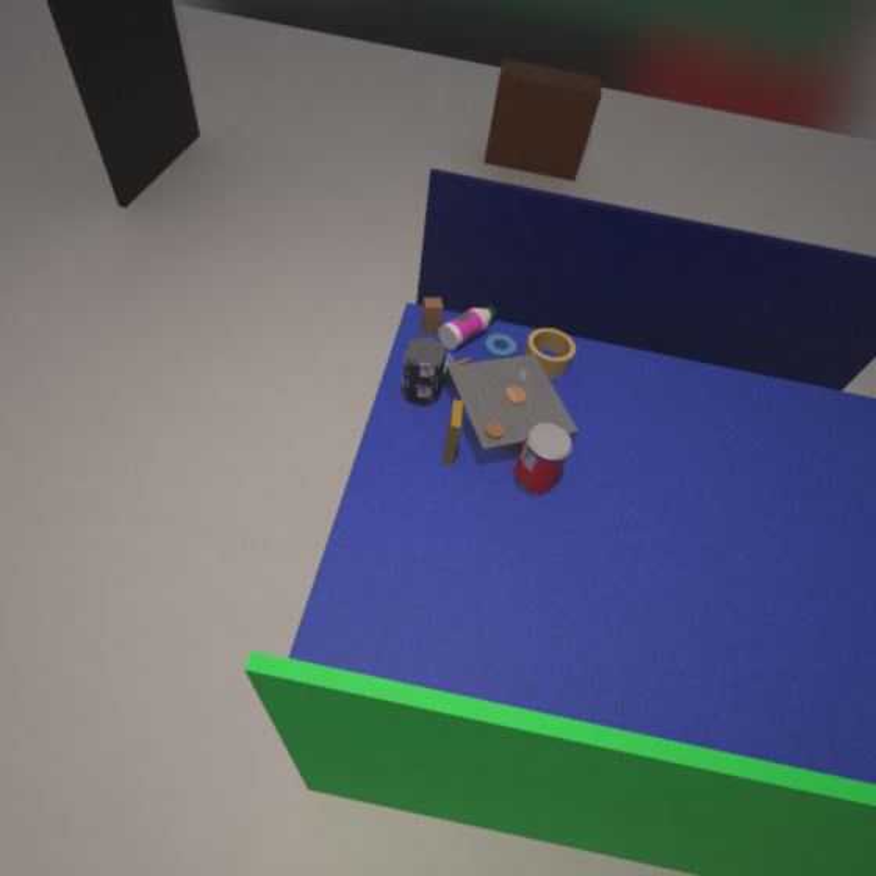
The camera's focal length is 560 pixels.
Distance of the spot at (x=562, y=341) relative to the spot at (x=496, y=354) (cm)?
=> ~14 cm.
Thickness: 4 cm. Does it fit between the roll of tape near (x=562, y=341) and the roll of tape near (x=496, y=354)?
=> No.
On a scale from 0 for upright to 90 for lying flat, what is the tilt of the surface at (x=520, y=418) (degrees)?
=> ~90 degrees.
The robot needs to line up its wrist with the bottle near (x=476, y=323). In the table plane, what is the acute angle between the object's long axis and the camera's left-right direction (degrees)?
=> ~45 degrees.
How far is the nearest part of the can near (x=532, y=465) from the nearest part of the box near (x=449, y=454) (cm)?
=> ~11 cm.
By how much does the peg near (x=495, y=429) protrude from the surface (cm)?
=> ~1 cm.
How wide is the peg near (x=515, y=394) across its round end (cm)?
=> ~4 cm.
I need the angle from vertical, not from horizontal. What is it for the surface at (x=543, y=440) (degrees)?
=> ~90 degrees.
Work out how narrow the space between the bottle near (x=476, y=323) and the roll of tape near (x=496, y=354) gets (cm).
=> ~2 cm.
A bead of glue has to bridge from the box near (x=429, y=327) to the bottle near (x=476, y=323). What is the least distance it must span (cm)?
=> ~1 cm.
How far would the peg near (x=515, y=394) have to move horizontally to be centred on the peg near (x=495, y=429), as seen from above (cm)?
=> ~10 cm.
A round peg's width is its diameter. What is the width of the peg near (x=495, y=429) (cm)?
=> ~3 cm.
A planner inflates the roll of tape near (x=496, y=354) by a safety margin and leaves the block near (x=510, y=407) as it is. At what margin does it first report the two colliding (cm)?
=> ~4 cm.
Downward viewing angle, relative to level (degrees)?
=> ~51 degrees.
